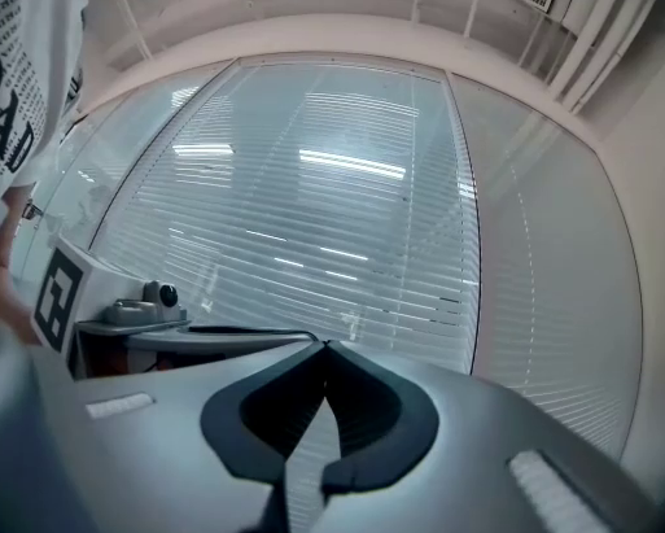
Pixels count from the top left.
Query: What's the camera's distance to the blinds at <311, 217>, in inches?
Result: 14.7
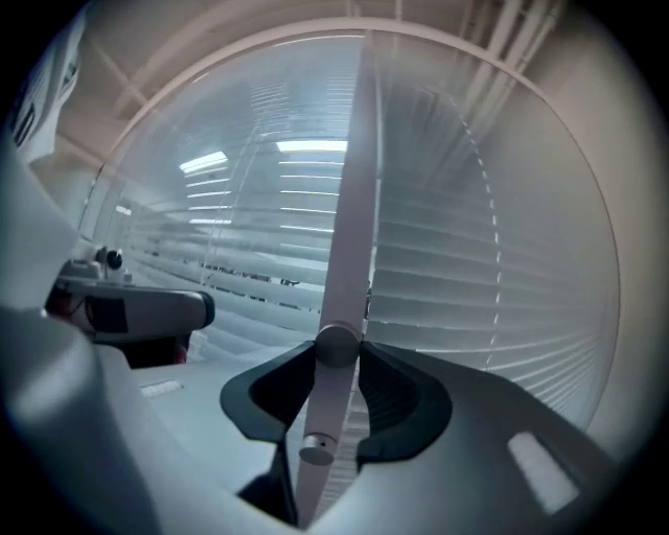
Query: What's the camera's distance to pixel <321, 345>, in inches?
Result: 4.0
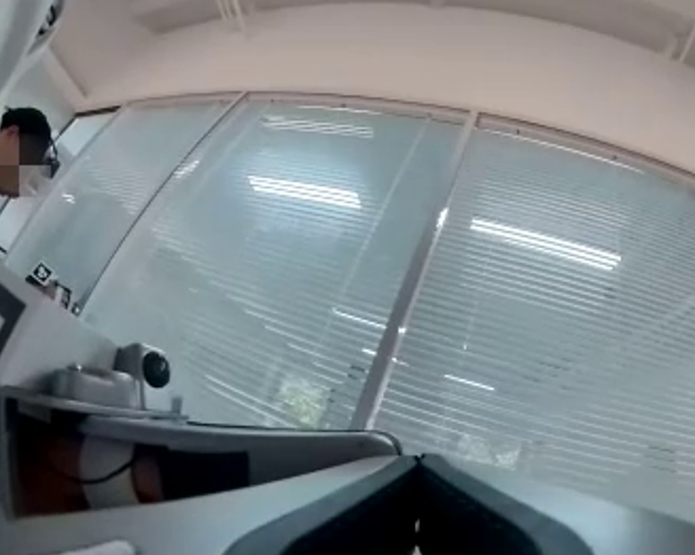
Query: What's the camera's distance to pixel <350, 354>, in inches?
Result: 29.0
